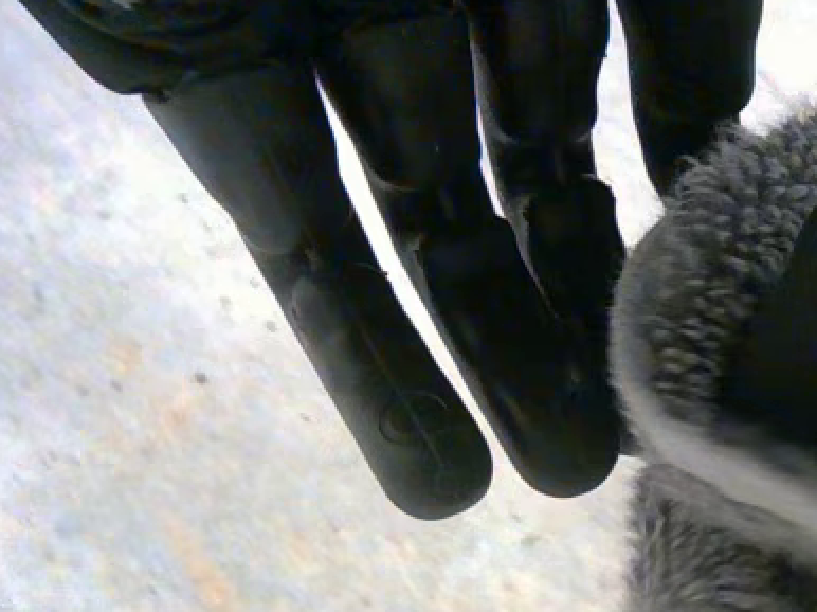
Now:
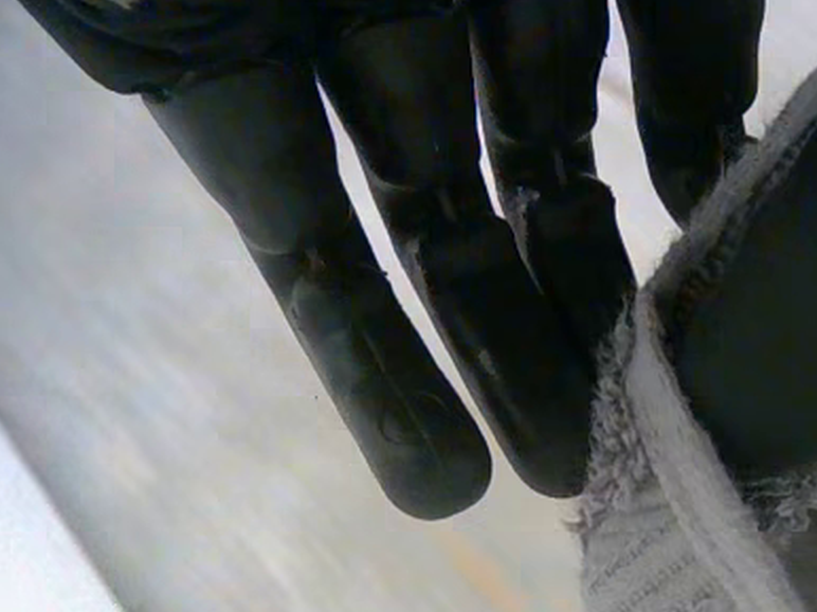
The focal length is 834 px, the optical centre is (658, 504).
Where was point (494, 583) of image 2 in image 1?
[206, 573]
